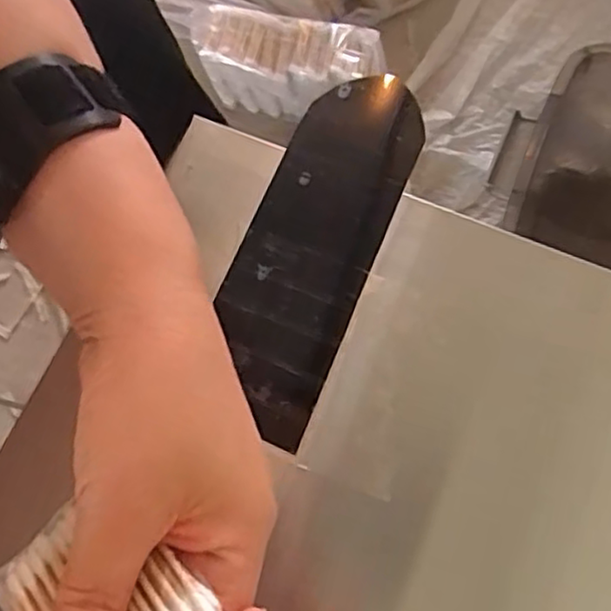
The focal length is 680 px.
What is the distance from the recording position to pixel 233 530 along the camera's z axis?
0.216 metres

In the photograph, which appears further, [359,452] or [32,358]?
[32,358]

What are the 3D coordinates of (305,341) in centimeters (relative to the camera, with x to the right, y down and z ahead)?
(0.0, 1.5, 29.9)

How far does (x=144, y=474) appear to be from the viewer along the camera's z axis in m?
0.205

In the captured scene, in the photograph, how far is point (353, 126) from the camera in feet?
1.066

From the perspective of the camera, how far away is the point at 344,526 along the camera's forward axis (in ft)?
0.921

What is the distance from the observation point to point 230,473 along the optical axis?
0.218m

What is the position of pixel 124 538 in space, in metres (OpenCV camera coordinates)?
(-0.052, 0.067, 0.204)

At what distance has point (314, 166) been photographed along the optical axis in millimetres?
322

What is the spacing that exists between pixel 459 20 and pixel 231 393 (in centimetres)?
78.1

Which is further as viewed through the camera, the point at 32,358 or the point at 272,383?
the point at 32,358

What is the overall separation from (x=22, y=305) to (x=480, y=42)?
0.654 m

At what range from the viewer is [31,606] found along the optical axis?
228 millimetres

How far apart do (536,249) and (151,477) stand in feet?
0.625

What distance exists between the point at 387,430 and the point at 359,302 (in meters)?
0.056

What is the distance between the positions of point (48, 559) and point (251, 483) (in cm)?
7.6

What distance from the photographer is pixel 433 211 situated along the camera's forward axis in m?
0.308

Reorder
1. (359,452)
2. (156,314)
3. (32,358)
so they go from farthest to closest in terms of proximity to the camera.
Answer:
1. (32,358)
2. (359,452)
3. (156,314)

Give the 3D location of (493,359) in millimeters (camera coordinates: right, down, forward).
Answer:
(80, 21, 286)

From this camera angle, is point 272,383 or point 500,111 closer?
point 272,383

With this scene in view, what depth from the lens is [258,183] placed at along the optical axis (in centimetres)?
32.3

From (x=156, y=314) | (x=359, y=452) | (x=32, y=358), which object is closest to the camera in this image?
(x=156, y=314)

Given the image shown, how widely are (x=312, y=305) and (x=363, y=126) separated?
0.305ft
